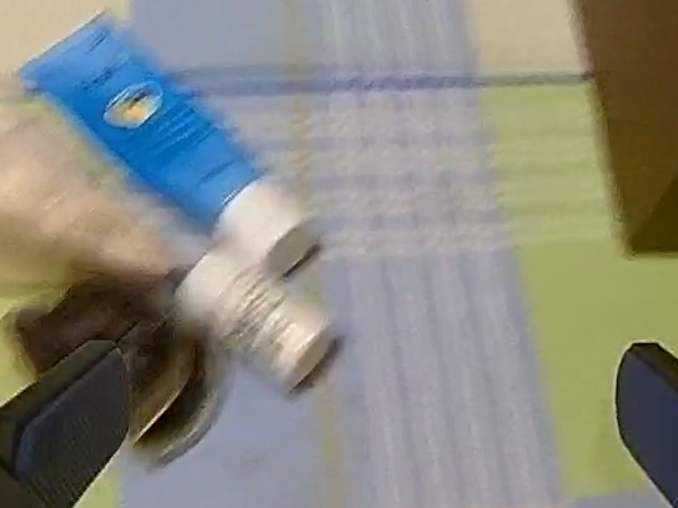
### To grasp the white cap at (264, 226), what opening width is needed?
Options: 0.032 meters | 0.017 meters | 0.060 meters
0.032 meters

